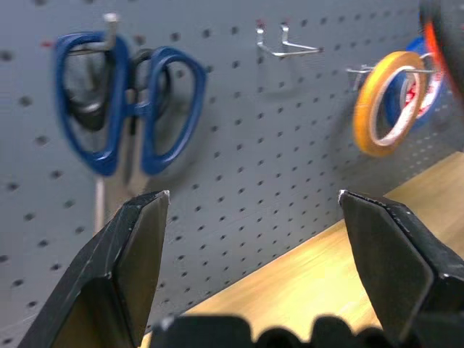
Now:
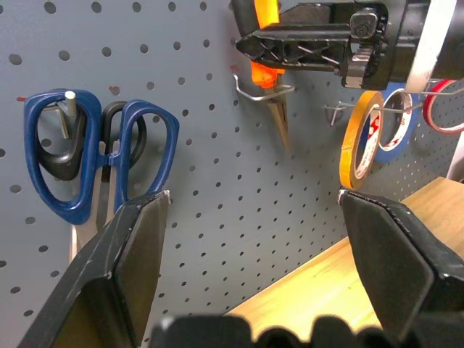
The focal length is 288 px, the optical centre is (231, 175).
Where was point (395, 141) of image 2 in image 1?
[421, 110]
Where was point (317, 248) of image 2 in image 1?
[332, 218]
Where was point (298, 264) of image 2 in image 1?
[313, 233]
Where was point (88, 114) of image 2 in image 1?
[116, 59]
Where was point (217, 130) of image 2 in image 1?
[241, 90]
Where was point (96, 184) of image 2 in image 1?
[122, 135]
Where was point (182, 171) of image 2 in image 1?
[204, 131]
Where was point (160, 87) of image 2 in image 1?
[186, 39]
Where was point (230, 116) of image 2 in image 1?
[254, 75]
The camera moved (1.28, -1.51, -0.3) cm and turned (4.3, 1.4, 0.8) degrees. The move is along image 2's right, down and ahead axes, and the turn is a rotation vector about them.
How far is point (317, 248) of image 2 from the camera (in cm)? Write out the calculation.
Same point in image 1: (332, 218)
Lens distortion: small
With the camera's turn undone = (332, 218) rotated by (-4.3, -1.4, -0.8) degrees = (326, 239)
Shift in x = 326 − 317 = 9 px, too small to triangulate
Estimated depth ≈ 42.0 cm
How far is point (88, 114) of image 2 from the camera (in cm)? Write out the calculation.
Same point in image 1: (116, 59)
Lens distortion: small
With the camera's turn undone = (116, 59) rotated by (-4.3, -1.4, -0.8) degrees = (110, 84)
Shift in y = 84 − 114 = -30 px
Pixels from centre = 84 − 175 = -91 px
Depth = (focal length × move down − pixels from centre × move ahead) ÷ shift = (288 × (-1.51) − (-91) × (-0.3)) ÷ (-30) = (-434.88 − 27.3) ÷ (-30) = -462.18 ÷ (-30) = 15.4 cm
